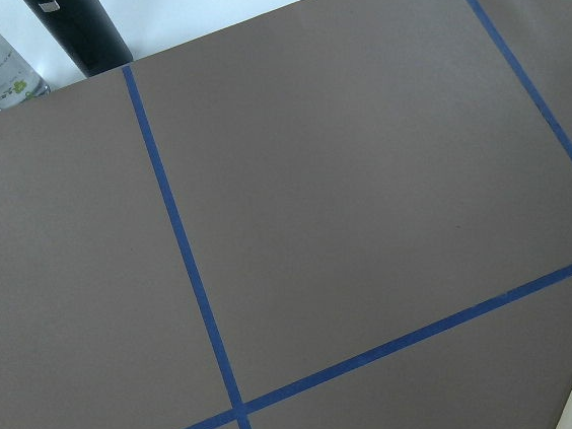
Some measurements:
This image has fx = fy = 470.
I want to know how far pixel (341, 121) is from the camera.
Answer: 50.9 cm
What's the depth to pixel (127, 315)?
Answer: 45.9 cm
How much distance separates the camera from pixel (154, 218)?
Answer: 49.0 cm
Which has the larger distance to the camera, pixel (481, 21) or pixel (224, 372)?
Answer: pixel (481, 21)
